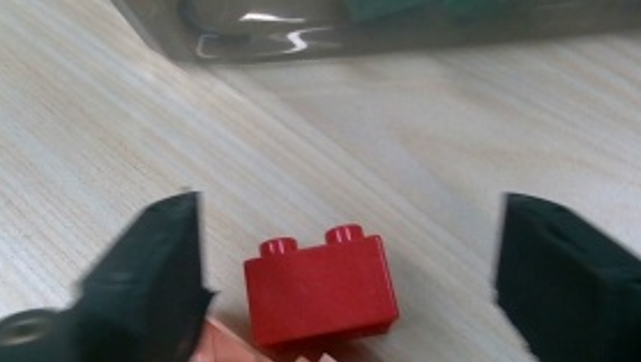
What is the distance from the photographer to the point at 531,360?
13.0 cm

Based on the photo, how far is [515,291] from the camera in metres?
0.088

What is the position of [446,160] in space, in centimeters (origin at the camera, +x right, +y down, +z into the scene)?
(3.8, -0.6, 15.2)

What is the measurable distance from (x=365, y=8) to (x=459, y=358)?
0.108 meters

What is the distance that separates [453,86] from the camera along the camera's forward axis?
16.1 cm

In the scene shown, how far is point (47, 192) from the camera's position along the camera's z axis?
0.513 feet

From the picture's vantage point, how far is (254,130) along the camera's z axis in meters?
0.160

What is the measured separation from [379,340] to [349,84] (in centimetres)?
8.0

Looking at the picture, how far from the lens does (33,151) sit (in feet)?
0.533

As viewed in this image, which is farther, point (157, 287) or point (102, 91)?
point (102, 91)

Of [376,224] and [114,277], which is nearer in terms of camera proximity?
[114,277]

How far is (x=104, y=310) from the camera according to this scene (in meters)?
0.063

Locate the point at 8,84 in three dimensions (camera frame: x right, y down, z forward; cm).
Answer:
(-11.0, -3.4, 17.3)

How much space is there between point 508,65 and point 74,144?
0.469 feet

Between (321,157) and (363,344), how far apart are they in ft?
0.185

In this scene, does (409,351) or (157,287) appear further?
(409,351)

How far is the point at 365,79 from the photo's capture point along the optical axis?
164 millimetres
